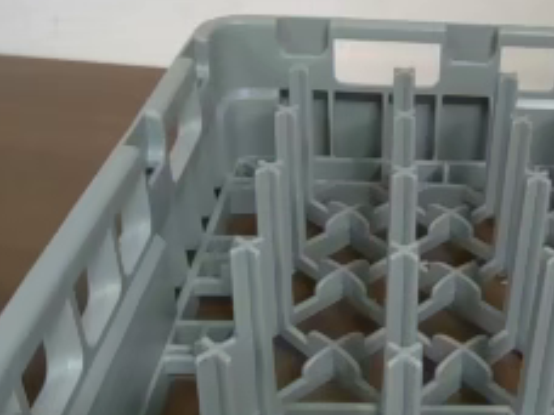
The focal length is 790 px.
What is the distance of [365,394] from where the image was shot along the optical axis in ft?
1.038

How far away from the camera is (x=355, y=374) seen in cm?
32.1

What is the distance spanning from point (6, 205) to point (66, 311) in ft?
0.799

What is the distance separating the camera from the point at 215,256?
40.2 cm

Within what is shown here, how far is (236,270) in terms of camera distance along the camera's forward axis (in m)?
0.295

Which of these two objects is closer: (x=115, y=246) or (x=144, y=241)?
(x=115, y=246)

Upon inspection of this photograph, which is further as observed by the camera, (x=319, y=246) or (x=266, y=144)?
(x=266, y=144)

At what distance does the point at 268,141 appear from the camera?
1.504 feet

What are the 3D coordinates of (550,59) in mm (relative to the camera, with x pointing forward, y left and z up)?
(553, -201, 109)

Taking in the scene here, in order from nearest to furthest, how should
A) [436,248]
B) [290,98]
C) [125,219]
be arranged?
[125,219] → [436,248] → [290,98]

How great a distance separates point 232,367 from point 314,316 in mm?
134

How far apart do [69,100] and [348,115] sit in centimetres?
24.7

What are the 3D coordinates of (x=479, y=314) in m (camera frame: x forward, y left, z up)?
(0.353, -0.093, -0.049)

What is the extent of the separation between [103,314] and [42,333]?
5.2cm

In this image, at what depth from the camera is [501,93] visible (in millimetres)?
421

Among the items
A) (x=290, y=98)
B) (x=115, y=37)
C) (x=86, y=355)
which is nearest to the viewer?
(x=86, y=355)

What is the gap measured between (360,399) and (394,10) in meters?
0.360

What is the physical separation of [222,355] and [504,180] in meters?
0.224

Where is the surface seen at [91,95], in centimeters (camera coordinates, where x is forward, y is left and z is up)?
(61.5, 13.2, 8.2)

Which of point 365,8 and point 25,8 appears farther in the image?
point 25,8

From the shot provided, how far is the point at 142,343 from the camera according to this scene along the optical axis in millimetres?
318

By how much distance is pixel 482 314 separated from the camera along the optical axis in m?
0.353

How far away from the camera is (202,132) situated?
15.83 inches
